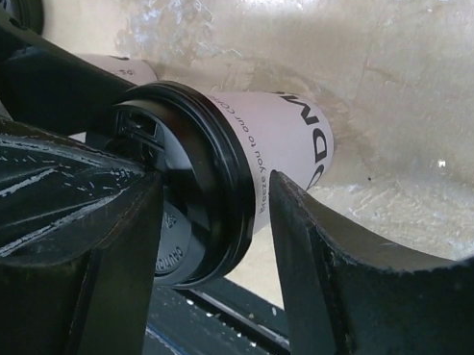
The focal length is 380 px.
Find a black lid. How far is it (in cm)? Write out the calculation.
Location: (164, 124)
Endpoints: (136, 87), (227, 272)
Size in pixels = √((227 − 136)² + (272 − 87)²) = 206 px
True size ≈ 8.2 cm
Depth = focal length × true size ÷ size in pixels = 380 × 8.2 ÷ 206 = 15.1 cm
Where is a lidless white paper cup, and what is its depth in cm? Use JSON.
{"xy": [284, 134], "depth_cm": 17.2}
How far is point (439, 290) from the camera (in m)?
0.040
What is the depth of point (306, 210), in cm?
10.0
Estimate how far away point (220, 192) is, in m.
0.136
